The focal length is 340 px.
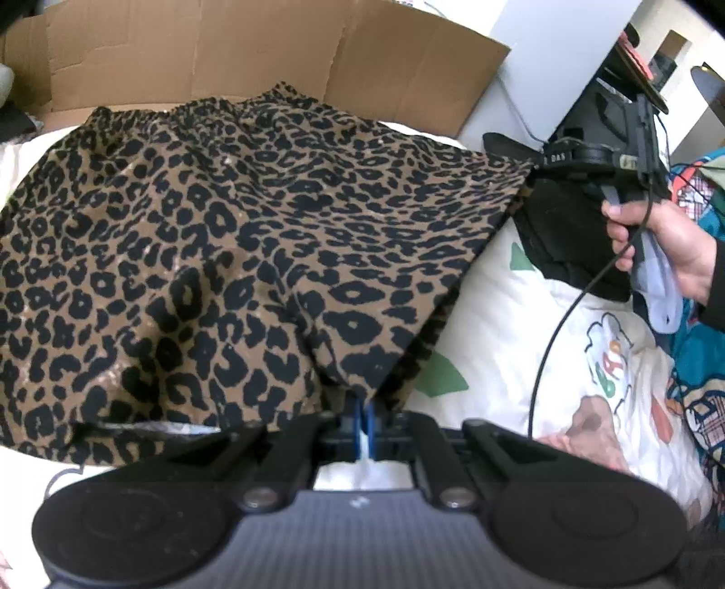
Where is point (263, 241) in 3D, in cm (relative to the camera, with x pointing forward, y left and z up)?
(24.0, 7.4, 5.7)

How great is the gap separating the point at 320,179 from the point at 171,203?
0.15 meters

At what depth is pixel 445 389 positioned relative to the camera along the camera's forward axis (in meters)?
0.27

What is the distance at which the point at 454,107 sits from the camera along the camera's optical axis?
1.474ft

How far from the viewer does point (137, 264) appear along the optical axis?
0.693 feet

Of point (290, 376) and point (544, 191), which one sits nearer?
point (290, 376)

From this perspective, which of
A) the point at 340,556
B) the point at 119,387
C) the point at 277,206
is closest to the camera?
the point at 340,556

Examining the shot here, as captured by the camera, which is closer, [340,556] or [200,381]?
[340,556]

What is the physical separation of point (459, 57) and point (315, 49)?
0.21m

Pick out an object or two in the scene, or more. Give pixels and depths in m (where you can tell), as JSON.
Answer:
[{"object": "leopard-print garment", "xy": [235, 254], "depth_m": 0.232}, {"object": "black cable", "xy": [565, 316]}, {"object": "white printed bedcover", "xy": [568, 370], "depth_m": 0.321}, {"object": "flattened cardboard sheet", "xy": [253, 55], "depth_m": 0.358}]

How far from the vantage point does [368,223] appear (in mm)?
287

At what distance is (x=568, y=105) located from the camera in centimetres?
45.2

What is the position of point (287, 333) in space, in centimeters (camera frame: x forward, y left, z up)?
(20.2, 4.5, -1.0)

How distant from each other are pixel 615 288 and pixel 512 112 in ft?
1.16

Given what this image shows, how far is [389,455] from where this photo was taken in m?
0.10

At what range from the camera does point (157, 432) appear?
0.567ft

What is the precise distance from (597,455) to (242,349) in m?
0.37

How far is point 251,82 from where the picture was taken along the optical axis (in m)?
0.40
